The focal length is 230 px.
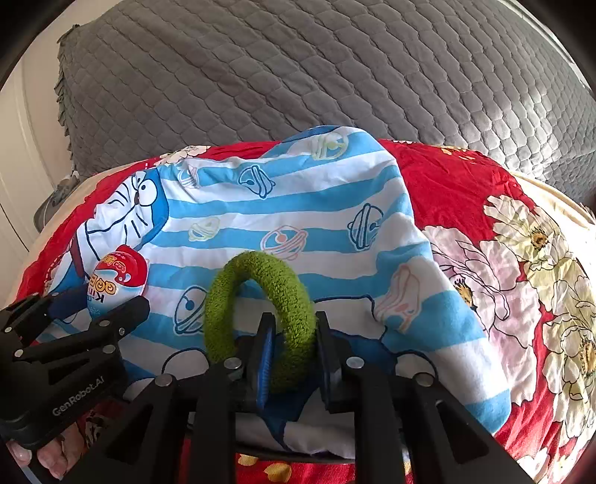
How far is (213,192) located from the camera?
0.732 ft

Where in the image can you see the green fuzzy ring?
(260, 298)

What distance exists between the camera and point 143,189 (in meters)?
0.217

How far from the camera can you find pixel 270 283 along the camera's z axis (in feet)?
0.358

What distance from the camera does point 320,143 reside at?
187mm

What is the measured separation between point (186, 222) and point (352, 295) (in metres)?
0.178

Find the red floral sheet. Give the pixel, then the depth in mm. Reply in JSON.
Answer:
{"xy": [465, 178], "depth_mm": 214}

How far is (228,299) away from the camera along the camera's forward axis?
134mm

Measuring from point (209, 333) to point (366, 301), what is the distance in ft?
0.307

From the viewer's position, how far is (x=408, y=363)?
3.18 inches

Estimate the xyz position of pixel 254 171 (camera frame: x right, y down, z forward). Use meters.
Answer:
(-0.038, -0.082, 0.199)

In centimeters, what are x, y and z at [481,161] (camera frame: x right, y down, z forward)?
(29.0, -15.4, 24.5)

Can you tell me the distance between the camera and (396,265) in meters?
0.110

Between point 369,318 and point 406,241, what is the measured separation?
4.6 centimetres

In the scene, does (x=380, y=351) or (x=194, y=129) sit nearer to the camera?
(x=380, y=351)

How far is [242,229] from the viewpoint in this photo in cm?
19.6

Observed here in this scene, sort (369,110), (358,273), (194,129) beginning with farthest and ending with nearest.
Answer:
(194,129)
(369,110)
(358,273)

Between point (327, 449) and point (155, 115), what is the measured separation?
1.930 feet

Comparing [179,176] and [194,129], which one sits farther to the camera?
[194,129]
